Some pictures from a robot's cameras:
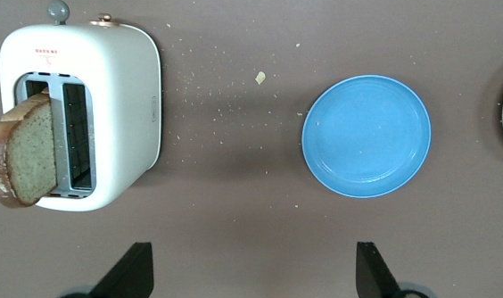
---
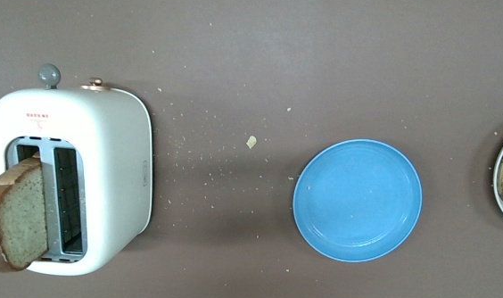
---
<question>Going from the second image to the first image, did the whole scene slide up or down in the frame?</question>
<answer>up</answer>
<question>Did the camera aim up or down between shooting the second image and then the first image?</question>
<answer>down</answer>
